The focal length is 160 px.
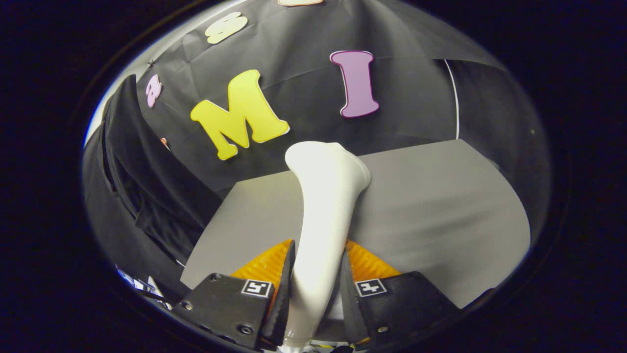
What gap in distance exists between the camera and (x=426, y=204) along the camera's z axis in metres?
0.124

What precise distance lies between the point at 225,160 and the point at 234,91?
363 millimetres

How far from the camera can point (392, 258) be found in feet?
0.325

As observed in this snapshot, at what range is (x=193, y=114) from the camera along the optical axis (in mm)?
463

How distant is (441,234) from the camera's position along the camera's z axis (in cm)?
9.0

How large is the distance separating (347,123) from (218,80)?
1.819ft

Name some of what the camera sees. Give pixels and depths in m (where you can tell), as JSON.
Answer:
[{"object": "grey table", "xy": [441, 206], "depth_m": 0.111}, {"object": "thin white cord", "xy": [455, 98]}, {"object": "black cloth wall", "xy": [303, 58]}, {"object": "black garment", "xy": [142, 176]}, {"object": "white garment steamer", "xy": [325, 206]}]

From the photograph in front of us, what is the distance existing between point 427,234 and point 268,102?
592 millimetres

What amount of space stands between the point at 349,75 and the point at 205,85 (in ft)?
1.830

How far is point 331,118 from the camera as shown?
0.543m

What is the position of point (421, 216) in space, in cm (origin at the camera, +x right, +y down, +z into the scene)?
(9.4, 4.0, 11.7)

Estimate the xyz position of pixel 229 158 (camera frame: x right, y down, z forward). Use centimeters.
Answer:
(-39.9, -10.3, 63.2)

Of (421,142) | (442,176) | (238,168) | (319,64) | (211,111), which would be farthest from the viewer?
(238,168)

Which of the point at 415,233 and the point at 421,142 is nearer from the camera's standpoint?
the point at 415,233

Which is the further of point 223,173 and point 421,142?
point 223,173

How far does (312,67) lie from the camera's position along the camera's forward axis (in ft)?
1.317

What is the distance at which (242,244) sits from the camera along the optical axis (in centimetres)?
17.8

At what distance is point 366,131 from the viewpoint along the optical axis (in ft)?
1.895
